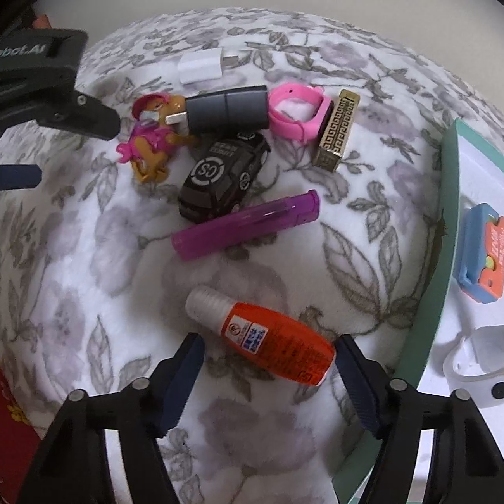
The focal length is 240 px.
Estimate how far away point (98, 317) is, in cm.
12.4
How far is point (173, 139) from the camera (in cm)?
13.1
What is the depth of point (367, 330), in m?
0.121
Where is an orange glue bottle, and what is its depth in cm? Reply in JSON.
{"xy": [278, 343], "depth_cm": 10.2}
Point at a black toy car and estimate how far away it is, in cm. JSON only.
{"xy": [216, 184], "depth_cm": 11.3}
